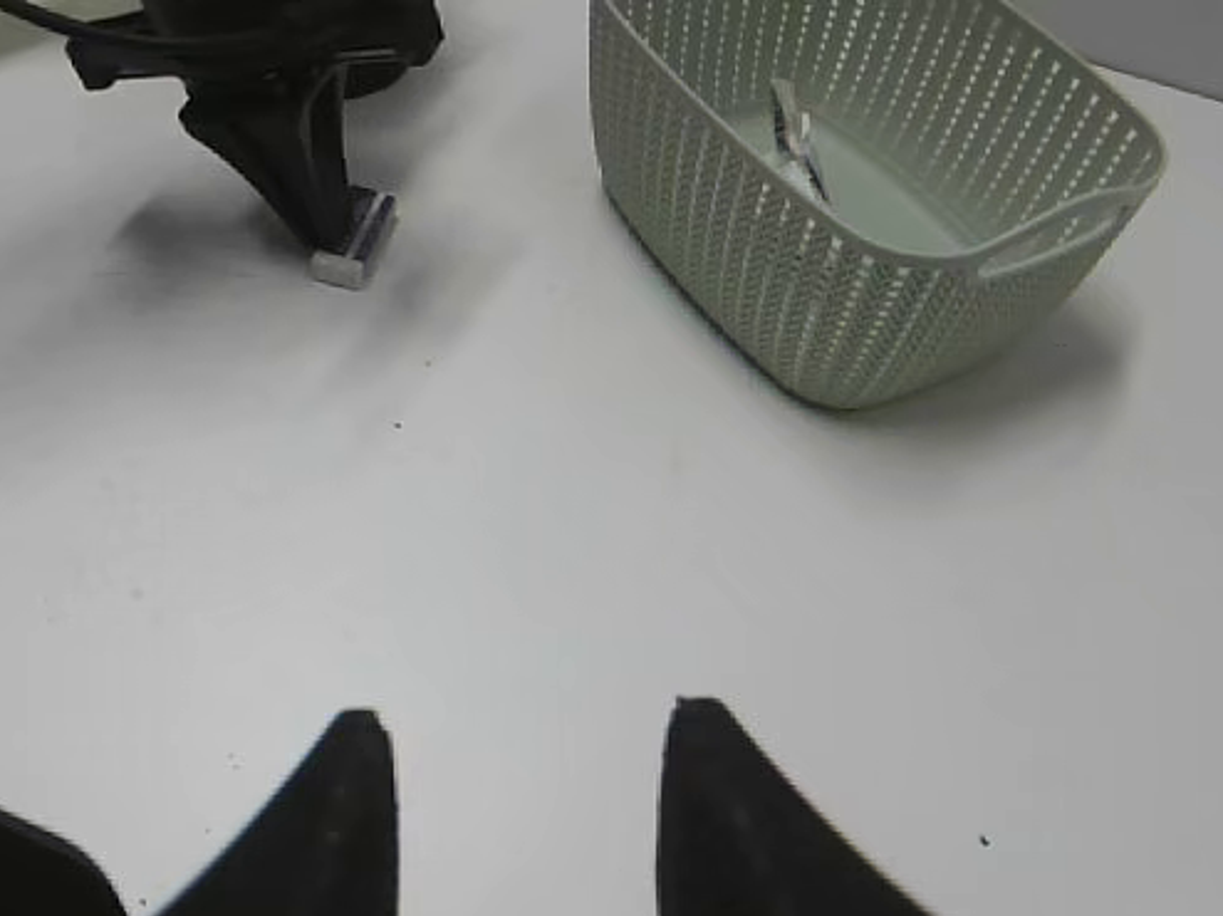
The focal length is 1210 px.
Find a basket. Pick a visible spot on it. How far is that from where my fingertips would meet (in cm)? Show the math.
Where the fingertips would meet: pixel (536, 804), depth ≈ 12.1 cm
Basket: pixel (991, 167), depth ≈ 50.3 cm
Forward = object depth - fingertip depth = 50.3 - 12.1 = 38.2 cm
Right of the fingertips ≈ 18.4 cm
Down from the fingertips ≈ -18.3 cm
Total distance = √(forward² + right² + down²) = √(38.2² + 18.4² + (-18.3)²) = 46.2 cm
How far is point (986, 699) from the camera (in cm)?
39.5
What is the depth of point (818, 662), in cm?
39.8
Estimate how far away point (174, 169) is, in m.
0.52
